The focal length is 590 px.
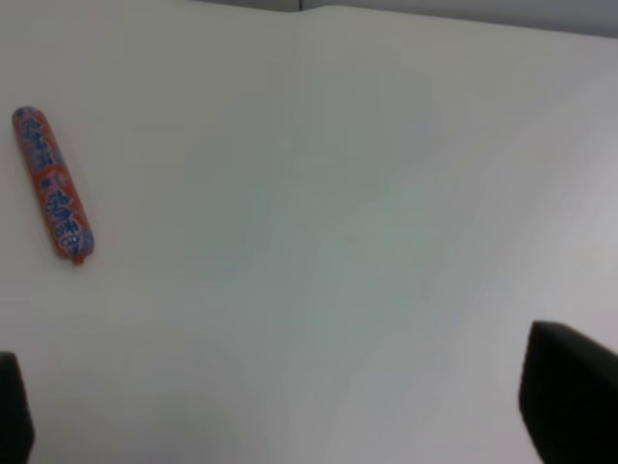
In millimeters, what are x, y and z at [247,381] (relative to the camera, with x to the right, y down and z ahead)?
(-43, 89, 386)

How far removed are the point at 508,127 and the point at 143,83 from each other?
329 millimetres

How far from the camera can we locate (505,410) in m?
0.379

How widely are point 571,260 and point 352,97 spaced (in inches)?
9.25

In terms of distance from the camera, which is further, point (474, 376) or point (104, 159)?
point (104, 159)

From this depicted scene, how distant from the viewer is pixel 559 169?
49.7cm

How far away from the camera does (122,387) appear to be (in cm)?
38.2

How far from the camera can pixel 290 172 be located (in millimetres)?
487

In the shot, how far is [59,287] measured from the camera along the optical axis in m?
0.422

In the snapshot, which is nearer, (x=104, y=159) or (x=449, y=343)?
(x=449, y=343)

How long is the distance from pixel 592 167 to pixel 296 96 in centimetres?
26.1

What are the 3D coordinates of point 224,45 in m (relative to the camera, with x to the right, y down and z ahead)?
(-0.087, -0.192, 0.578)

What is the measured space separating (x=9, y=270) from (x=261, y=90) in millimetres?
260

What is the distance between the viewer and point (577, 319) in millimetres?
417

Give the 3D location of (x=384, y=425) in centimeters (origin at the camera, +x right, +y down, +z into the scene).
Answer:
(4.4, 11.3, 37.1)

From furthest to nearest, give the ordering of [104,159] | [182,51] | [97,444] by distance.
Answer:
[182,51]
[104,159]
[97,444]

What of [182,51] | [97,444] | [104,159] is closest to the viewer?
[97,444]

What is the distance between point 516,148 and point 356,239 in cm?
17.1

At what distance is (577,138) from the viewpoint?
1.704 ft

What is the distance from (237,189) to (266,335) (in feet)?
0.431

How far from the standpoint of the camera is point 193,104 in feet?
1.735

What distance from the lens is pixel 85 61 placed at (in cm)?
55.7

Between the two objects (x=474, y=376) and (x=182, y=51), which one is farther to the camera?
(x=182, y=51)
